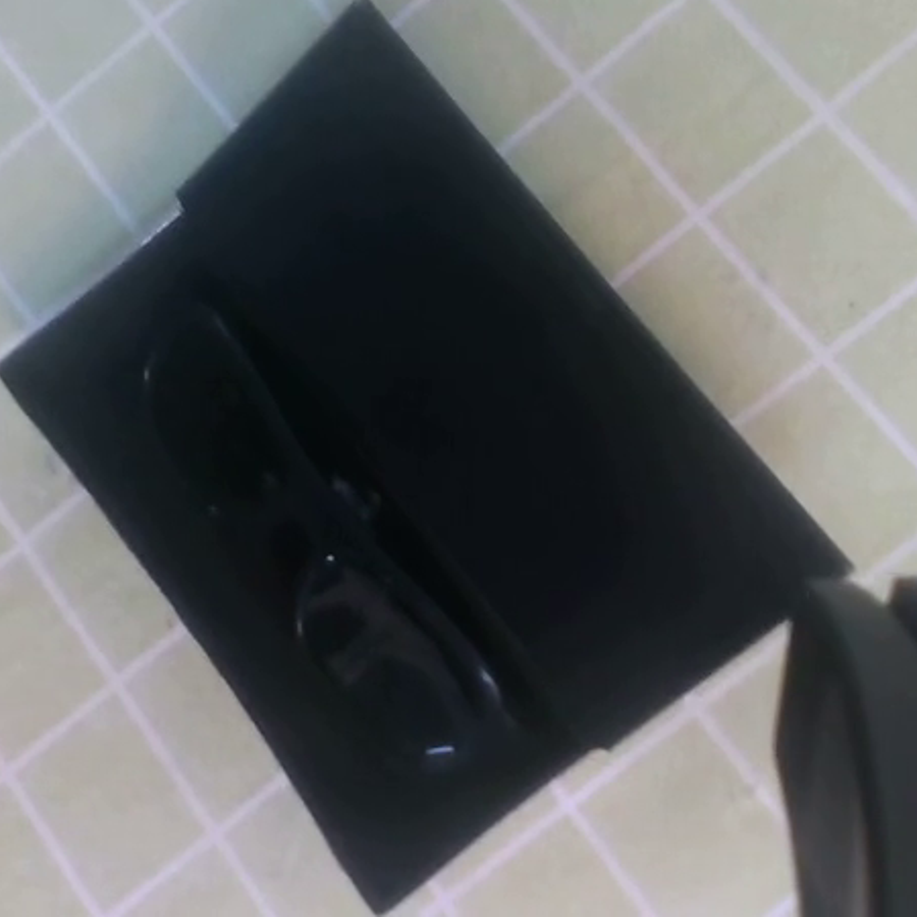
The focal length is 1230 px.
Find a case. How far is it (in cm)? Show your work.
Position in the image: (581, 408)
Opposite edges: (171, 222), (617, 742)
Apparent span = √((617 - 171)² + (742 - 222)²) = 685 px
Physical span ≈ 16.7 cm
Depth = focal length · physical span / apparent span = 1230 · 16.7 / 685 = 30.0 cm
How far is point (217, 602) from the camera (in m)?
0.299
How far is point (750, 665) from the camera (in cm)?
31.0
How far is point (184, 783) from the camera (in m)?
0.328
